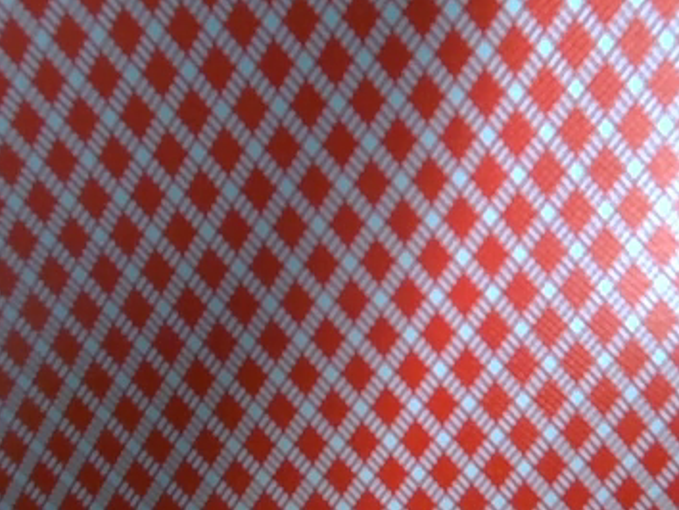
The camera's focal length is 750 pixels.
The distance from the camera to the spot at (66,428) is 59 millimeters.
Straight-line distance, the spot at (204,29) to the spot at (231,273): 17 millimeters.
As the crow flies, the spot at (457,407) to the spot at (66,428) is 30 millimeters.
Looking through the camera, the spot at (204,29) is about 50 millimeters away.
